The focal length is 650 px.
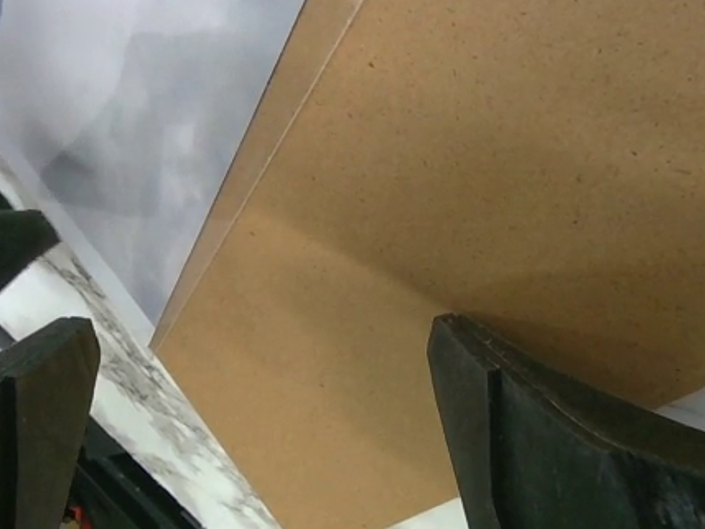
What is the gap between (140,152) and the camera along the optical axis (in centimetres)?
20.7

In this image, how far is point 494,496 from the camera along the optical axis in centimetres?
11.1

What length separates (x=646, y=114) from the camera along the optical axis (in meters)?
0.113

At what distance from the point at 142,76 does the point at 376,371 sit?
0.112 m

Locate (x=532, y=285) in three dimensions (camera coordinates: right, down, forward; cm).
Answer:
(3.7, 0.4, 13.9)

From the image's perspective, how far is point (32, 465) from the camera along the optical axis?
106 mm

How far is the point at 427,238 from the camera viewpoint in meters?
0.150

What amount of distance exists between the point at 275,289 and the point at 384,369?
0.041 metres

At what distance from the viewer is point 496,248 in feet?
0.461

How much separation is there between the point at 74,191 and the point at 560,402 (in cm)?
21.0

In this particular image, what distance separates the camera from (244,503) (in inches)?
10.43

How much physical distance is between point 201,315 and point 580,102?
0.480 feet

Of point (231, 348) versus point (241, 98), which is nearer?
point (241, 98)

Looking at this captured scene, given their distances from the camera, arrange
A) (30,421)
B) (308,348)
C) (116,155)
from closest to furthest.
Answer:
(30,421) < (308,348) < (116,155)

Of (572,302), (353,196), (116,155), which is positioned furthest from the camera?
(116,155)

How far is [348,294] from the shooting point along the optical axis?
0.173 metres

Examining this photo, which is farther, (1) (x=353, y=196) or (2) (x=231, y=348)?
(2) (x=231, y=348)

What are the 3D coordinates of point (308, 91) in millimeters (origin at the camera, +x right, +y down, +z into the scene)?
(-11, -42, 154)

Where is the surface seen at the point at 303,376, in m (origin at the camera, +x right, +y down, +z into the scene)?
(-0.015, 0.034, 0.199)

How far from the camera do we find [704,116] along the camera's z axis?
108mm

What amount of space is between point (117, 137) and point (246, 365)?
0.089 m

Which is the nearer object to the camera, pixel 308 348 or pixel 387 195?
pixel 387 195

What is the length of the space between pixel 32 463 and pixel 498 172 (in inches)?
4.05
